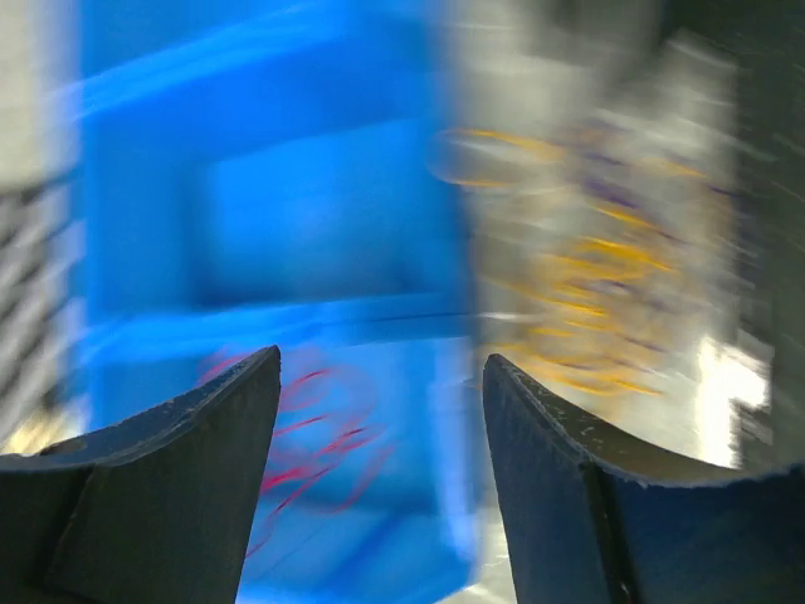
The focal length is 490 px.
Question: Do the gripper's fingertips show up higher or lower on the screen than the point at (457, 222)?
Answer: Lower.

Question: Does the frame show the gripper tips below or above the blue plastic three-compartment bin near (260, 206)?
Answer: Below.

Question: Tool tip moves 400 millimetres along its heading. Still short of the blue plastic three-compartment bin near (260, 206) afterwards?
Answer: No.

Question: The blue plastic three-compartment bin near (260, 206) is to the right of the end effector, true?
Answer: No.

